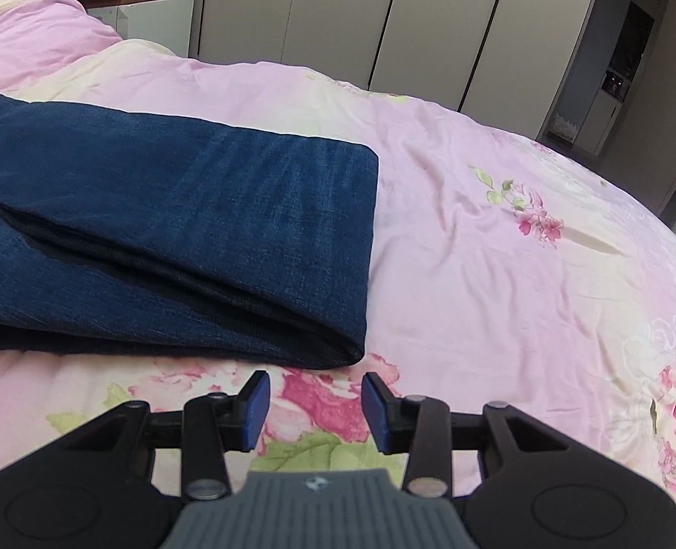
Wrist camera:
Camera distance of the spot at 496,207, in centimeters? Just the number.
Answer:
39.3
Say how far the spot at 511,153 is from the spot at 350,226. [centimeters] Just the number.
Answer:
39.4
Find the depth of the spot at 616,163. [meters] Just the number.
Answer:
1.928
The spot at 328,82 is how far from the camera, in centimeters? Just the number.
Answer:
56.3
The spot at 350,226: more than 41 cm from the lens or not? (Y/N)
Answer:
N.
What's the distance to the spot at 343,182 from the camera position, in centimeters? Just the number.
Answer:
27.5
